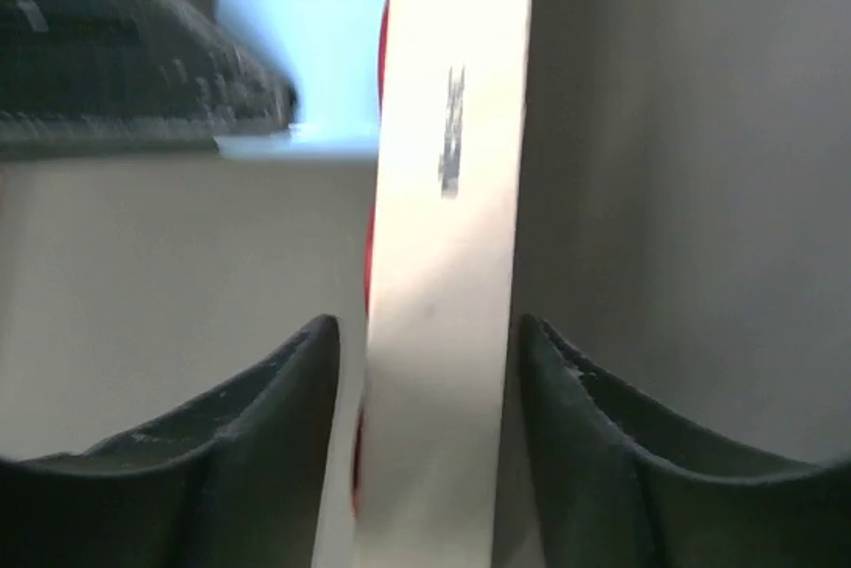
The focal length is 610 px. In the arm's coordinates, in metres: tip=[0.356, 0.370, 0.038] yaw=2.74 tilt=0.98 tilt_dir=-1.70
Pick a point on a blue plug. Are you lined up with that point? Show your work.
Blue plug: at (312, 35)
Where the gripper would land if lowered straight down: (428, 331)
Gap right in the image ≈ -0.022 m
Gap up in the image ≈ 0.069 m
Image right, in the arm's axes = (cos(yaw), sin(yaw)) = (cos(2.74), sin(2.74)) = (-0.920, 0.391)
Image up, in the arm's axes = (-sin(yaw), cos(yaw)) = (-0.391, -0.920)
Move = gap right × image right + gap up × image up = -0.022 × (-0.920, 0.391) + 0.069 × (-0.391, -0.920) = (-0.007, -0.072) m
New position = tip + move = (0.356, 0.370) + (-0.007, -0.072) = (0.349, 0.298) m
Length of the move = √((-0.007)² + (-0.072)²) = 0.072 m
Lined up (within 0.02 m)? 0.072 ≥ 0.02, so no
